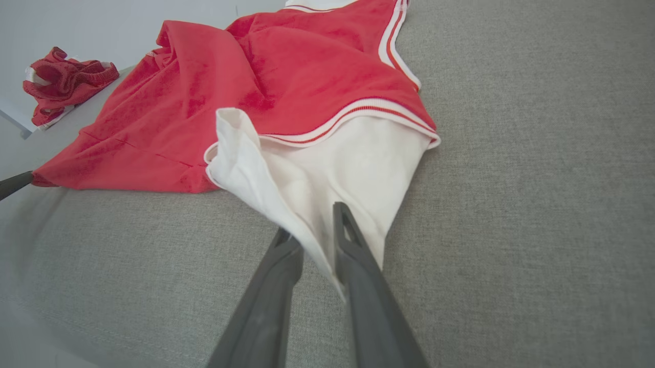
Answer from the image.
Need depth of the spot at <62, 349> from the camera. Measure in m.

0.174 m.

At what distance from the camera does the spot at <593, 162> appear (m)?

0.128 m.

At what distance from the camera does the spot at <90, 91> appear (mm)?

422 mm.

